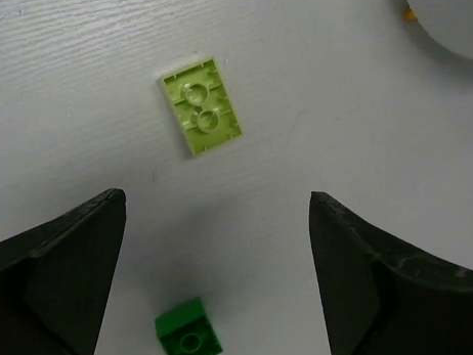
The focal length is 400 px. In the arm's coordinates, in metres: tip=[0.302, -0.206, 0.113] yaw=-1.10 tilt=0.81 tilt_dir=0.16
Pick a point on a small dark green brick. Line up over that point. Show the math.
Small dark green brick: pixel (188, 337)
Where the gripper would land: (173, 162)
Offset right in the picture ≈ 0.005 m
Offset up in the picture ≈ -0.107 m
Picture right, in the arm's axes = (cos(yaw), sin(yaw)) = (cos(-1.10), sin(-1.10)) = (0.454, -0.891)
Picture up, in the arm's axes = (-sin(yaw), cos(yaw)) = (0.891, 0.454)
Move = offset right × picture right + offset up × picture up = 0.005 × (0.454, -0.891) + (-0.107) × (0.891, 0.454) = (-0.093, -0.053) m
New position = tip + move = (0.302, -0.206) + (-0.093, -0.053) = (0.209, -0.259) m
Distance to move = √((-0.093)² + (-0.053)²) = 0.107 m
Lined up before moving (within 0.02 m)? 0.107 ≥ 0.02, so no
